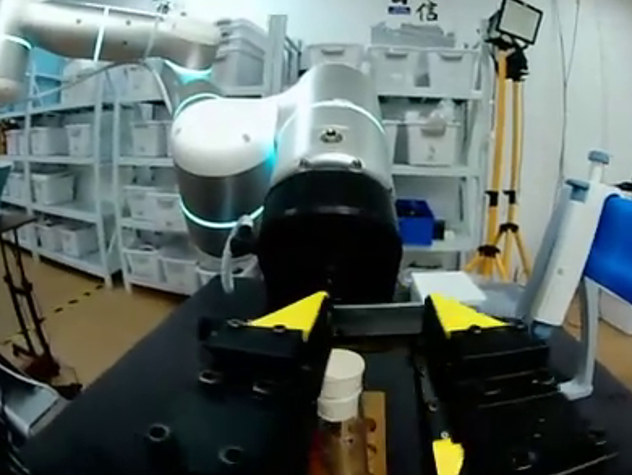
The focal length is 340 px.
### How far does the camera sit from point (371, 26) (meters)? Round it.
2.0 m

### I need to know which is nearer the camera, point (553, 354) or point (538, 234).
point (553, 354)

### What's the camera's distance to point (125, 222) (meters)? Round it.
2.2 m

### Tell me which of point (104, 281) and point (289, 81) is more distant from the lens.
point (104, 281)

